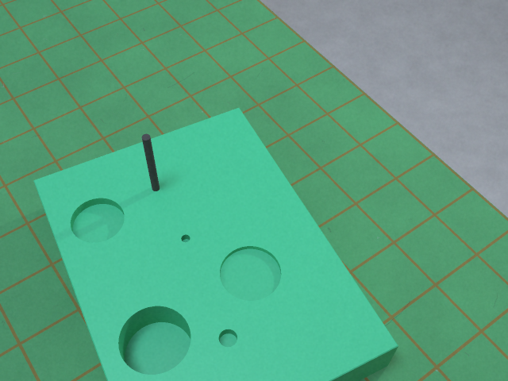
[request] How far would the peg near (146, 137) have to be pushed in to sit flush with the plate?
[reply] approximately 0.05 meters
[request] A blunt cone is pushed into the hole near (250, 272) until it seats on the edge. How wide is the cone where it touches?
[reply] approximately 0.03 meters
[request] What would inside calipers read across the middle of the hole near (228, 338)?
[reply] approximately 0.01 meters
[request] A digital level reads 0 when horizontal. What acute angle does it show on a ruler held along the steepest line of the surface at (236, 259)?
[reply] approximately 0°
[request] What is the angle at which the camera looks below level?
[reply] approximately 54°
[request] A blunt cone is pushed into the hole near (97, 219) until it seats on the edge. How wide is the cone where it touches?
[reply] approximately 0.03 meters
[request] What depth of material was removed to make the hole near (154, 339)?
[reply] approximately 0.02 meters
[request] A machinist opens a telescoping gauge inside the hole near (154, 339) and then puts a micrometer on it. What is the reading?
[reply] approximately 0.04 meters
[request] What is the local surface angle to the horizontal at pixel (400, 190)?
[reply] approximately 0°
